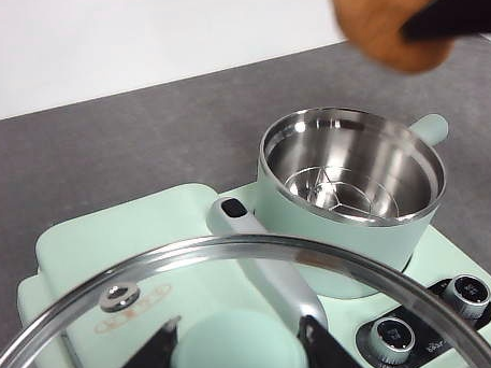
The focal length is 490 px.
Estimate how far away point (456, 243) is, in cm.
55.3
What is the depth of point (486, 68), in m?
0.866
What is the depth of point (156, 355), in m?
0.100
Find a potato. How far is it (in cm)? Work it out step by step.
Position in the image: (388, 13)
Opposite edges: (341, 30), (428, 0)
Apparent size = √((428 − 341)² + (30 − 0)²) = 92 px
Physical size ≈ 4.3 cm
Depth = focal length × physical size / apparent size = 490 × 4.3 / 92 = 22.9 cm
